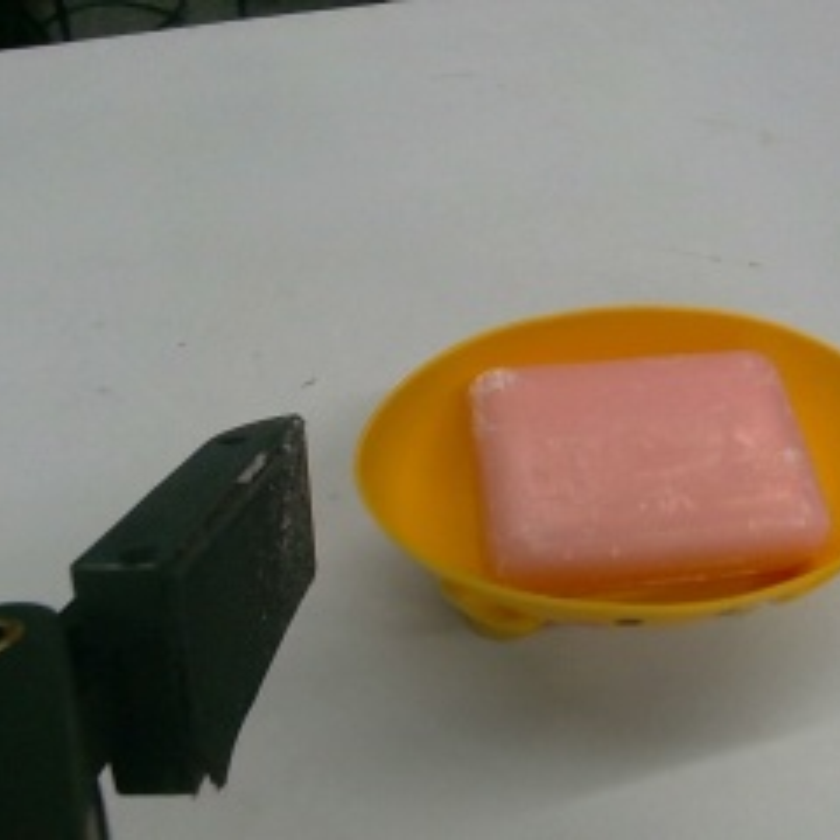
Query: From where this photo was taken, how far away is the pink rectangular soap bar at (649, 474) (mm)? Leave out the unit.
Result: 165
Query: Edge to edge, how wide is the pink rectangular soap bar at (649, 474) (mm)? Leave out the unit.
Result: 72
